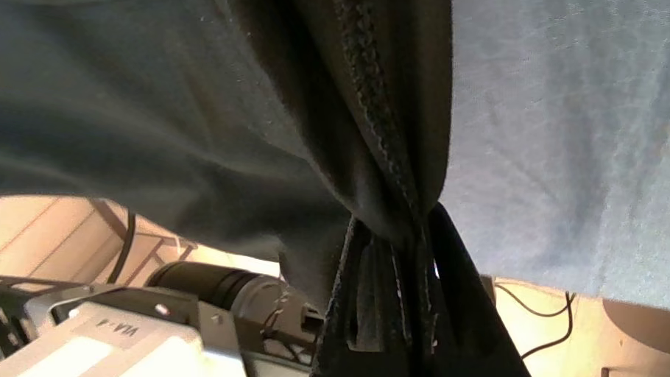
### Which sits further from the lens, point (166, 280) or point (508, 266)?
Between point (508, 266) and point (166, 280), the more distant from the lens is point (166, 280).

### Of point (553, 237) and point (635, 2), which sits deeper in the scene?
Comparing point (553, 237) with point (635, 2), the object at greater depth is point (553, 237).

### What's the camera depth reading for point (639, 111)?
The range from the camera to point (639, 111) is 108 mm.

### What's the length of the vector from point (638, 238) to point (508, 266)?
Taking depth into account, point (638, 238) and point (508, 266) are 51 mm apart.

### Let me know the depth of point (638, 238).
In camera coordinates, point (638, 238) has a depth of 132 mm.

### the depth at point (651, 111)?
The depth of point (651, 111) is 107 mm.

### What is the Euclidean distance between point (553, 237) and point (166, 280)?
The distance separating point (553, 237) and point (166, 280) is roughly 419 mm.

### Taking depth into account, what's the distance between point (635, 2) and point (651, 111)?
Point (651, 111) lies at a distance from point (635, 2) of about 27 mm.

